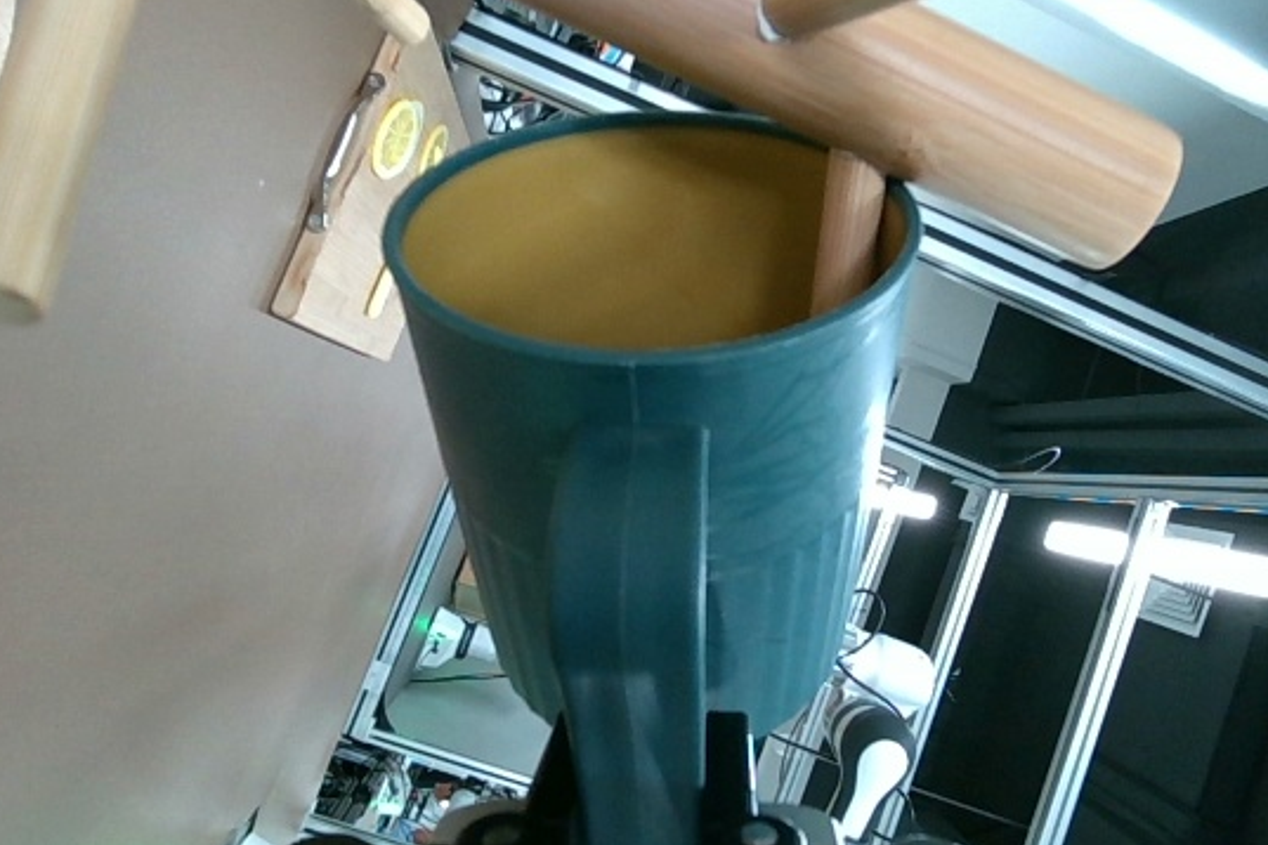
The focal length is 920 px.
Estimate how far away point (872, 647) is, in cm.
126.0
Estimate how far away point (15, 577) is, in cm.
43.2
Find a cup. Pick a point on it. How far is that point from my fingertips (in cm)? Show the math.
Where the fingertips would meet: at (651, 759), depth ≈ 16.4 cm
Cup: at (657, 428), depth ≈ 11.0 cm
Ahead = object depth - fingertip depth = 11.0 - 16.4 = -5.4 cm
Right of the fingertips ≈ 0.4 cm
Down from the fingertips ≈ -6.0 cm
Distance = sqrt(ahead^2 + right^2 + down^2) = sqrt((-5.4)^2 + 0.4^2 + (-6.0)^2) = 8.1 cm
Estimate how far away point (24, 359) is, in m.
0.38
